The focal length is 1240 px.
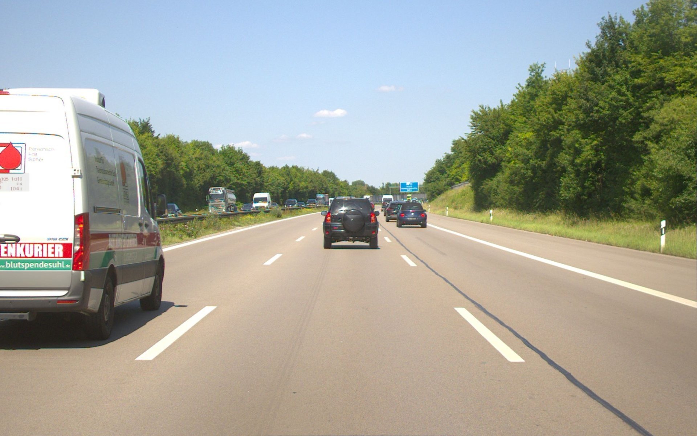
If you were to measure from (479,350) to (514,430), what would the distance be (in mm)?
4434

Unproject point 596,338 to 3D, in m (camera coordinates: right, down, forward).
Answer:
(2.84, 1.40, 14.13)

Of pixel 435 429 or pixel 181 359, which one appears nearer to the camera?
pixel 435 429

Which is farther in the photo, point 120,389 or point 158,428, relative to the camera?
point 120,389

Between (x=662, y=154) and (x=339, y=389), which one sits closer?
(x=339, y=389)

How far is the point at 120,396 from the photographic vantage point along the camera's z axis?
9615 millimetres

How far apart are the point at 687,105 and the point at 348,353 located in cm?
4410

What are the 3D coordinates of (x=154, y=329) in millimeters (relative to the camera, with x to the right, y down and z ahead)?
(-2241, 1351, 14565)

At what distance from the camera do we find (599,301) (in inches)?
757

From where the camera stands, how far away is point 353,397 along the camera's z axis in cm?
965

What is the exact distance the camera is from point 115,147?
1374 centimetres

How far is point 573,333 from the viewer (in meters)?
14.6

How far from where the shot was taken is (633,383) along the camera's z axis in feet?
34.9

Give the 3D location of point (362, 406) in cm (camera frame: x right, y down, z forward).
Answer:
(12, 141, 921)

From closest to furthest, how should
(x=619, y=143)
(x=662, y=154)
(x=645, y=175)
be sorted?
(x=662, y=154)
(x=645, y=175)
(x=619, y=143)

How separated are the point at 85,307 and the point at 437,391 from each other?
3550 mm

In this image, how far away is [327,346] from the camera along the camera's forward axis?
1302cm

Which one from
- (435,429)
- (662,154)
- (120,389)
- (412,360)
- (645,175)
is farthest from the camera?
(645,175)

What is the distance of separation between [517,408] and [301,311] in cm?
793

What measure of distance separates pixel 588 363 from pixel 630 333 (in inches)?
109

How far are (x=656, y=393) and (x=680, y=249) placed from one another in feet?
95.7

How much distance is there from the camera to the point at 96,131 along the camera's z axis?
12.7 m

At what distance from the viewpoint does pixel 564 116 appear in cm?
7653
